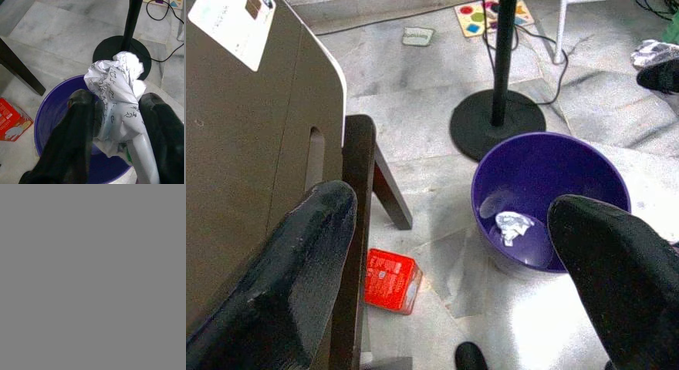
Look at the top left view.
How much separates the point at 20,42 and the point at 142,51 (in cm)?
62.7

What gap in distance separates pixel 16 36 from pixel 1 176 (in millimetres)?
654

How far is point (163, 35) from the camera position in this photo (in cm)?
80.8

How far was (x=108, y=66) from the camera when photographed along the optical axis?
0.10m

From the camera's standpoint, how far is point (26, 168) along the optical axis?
62.9cm

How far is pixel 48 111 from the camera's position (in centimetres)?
42.1

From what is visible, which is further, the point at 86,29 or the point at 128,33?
the point at 86,29

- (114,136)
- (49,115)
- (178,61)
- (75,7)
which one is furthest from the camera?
(75,7)

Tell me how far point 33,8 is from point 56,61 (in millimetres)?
382

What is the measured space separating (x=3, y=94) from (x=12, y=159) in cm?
28.4

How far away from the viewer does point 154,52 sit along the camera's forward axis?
2.542 feet

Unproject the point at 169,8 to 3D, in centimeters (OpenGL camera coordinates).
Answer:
(44.5, 47.9, -86.6)

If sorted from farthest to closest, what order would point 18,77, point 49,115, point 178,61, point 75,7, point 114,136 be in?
point 75,7 > point 178,61 > point 18,77 > point 49,115 > point 114,136

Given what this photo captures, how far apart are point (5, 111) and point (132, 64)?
58.5 cm

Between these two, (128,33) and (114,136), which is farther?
(128,33)

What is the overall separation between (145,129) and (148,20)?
36.67 inches

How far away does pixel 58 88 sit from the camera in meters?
0.41

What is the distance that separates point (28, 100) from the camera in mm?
721

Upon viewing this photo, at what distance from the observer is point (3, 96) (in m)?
0.73

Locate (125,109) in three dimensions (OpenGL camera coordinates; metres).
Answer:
(0.017, -0.009, -0.078)

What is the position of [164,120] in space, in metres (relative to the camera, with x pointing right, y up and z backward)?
(0.030, -0.012, -0.063)

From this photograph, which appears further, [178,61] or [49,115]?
[178,61]

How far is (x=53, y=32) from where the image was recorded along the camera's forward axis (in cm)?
84.5
